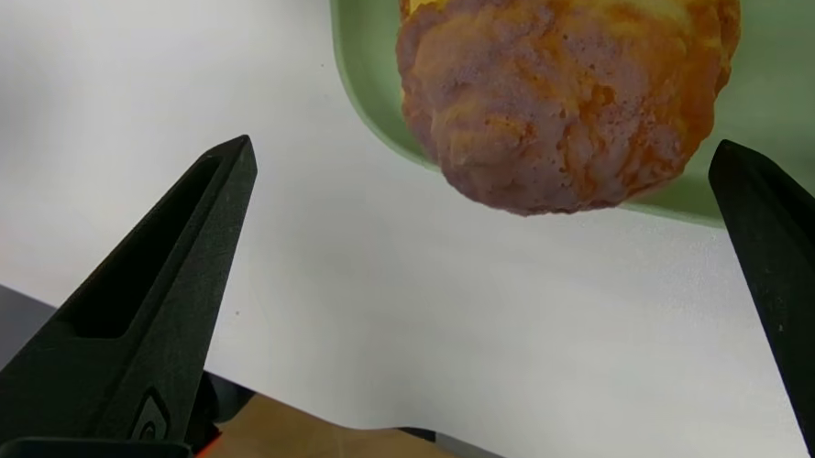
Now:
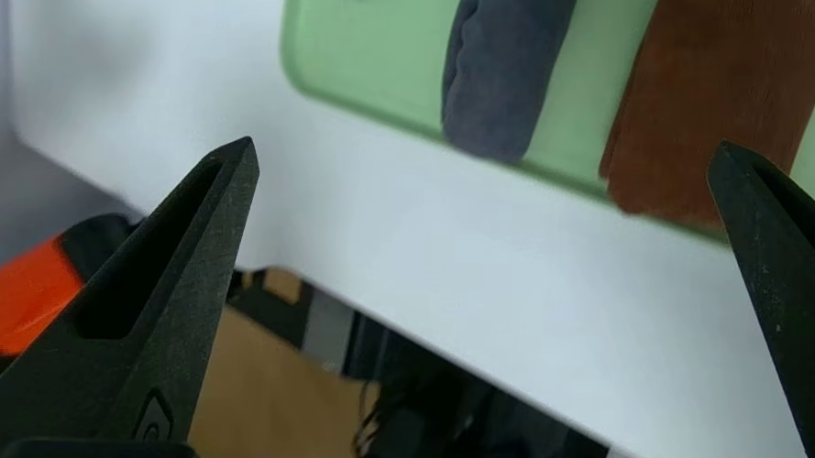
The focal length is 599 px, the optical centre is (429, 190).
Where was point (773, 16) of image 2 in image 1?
out of view
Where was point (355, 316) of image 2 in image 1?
hidden
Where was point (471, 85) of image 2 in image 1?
out of view
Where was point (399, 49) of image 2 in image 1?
hidden
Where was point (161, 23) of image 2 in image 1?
[71, 38]
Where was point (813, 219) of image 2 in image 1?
on the gripper
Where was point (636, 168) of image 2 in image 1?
out of view
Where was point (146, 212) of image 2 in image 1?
hidden
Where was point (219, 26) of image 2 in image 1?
[189, 25]
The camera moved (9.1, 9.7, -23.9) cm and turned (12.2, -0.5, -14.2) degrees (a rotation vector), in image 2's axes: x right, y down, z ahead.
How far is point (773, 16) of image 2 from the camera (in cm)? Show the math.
In image 1: out of view, so can't triangulate
Depth by eye: about 24.1 cm
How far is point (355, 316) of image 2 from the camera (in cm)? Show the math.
In image 1: hidden, so can't triangulate
Depth by eye: about 60.4 cm
